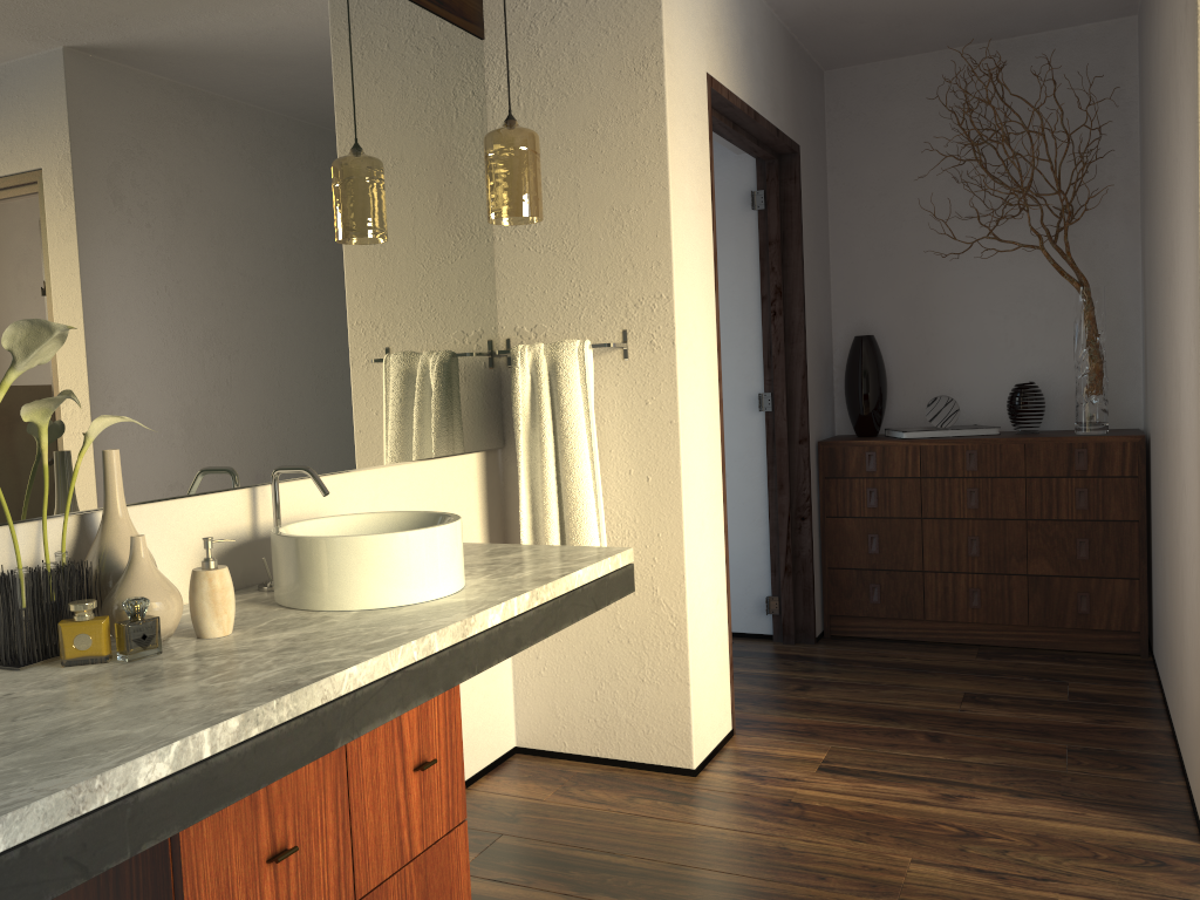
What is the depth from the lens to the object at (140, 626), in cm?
153.2
